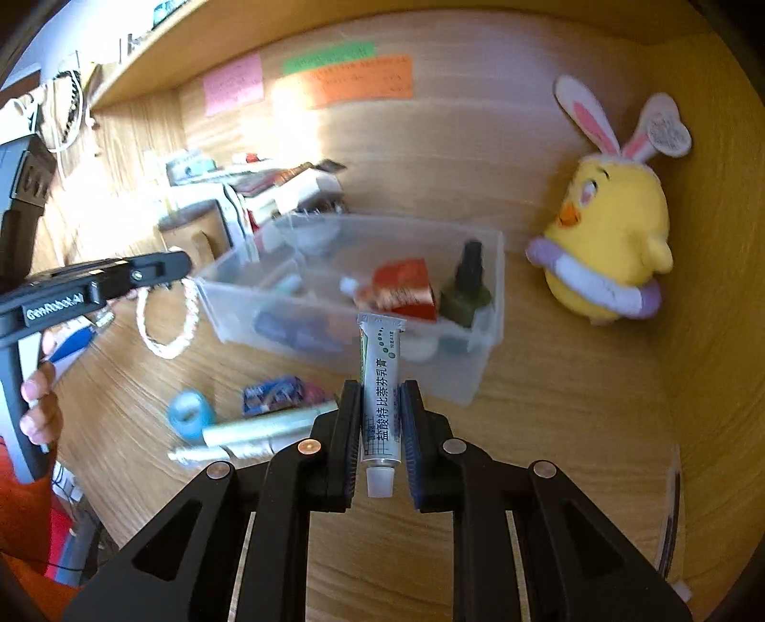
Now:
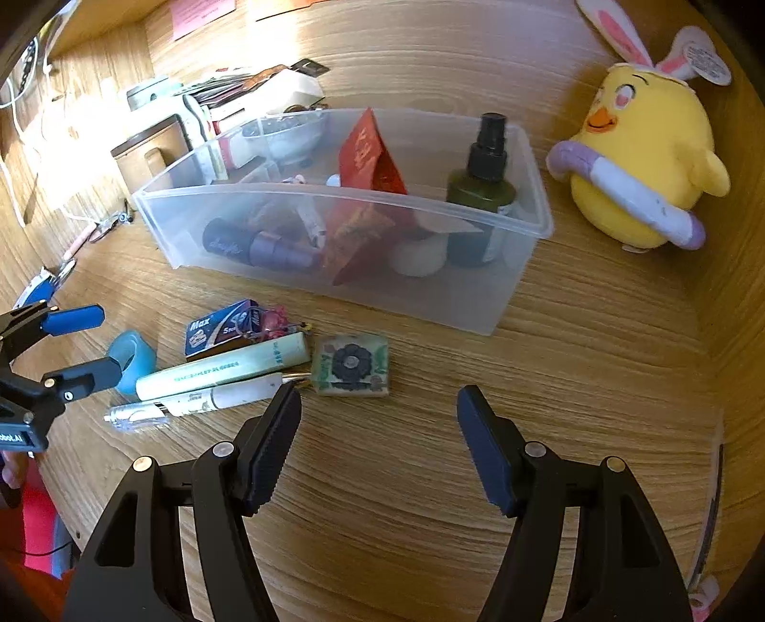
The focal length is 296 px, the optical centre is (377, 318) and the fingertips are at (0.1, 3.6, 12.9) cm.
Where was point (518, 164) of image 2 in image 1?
[493, 273]
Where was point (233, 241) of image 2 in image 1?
[279, 331]
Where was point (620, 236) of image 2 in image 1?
[585, 314]
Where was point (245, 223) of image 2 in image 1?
[285, 315]
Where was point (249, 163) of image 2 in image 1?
[279, 251]
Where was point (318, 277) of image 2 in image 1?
[347, 362]
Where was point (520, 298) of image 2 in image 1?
[495, 374]
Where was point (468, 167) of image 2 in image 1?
[456, 279]
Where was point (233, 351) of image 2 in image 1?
[284, 413]
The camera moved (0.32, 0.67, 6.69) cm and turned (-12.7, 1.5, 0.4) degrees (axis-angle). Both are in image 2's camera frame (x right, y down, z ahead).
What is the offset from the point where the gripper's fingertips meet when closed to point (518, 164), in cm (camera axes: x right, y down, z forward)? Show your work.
In image 1: (493, 273)
Lens distortion: too large to triangulate
Depth by eye ≈ 15.1 cm
Right of the camera ≈ 8.8 cm
Down from the camera ≈ -9.6 cm
From the fingertips = (right, down, depth) - fingertips = (8.8, -9.6, 15.1) - (0.1, 3.6, 12.9) = (8.7, -13.2, 2.2) cm
Between the fingers? no
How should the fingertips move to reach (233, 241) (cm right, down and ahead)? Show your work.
In image 1: (279, 331)
Lens distortion: too large to triangulate
Depth by eye ≈ 16.0 cm
Right of the camera ≈ -8.7 cm
Down from the camera ≈ -4.6 cm
From the fingertips = (right, down, depth) - fingertips = (-8.7, -4.6, 16.0) - (0.1, 3.6, 12.9) = (-8.8, -8.2, 3.1) cm
Between the fingers? no
